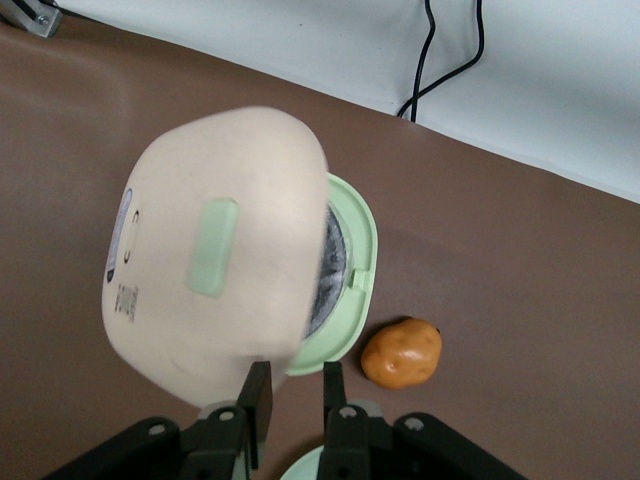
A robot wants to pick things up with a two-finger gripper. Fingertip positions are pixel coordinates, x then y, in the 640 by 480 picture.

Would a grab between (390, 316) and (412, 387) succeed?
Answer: Yes

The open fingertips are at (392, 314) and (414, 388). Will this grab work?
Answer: Yes

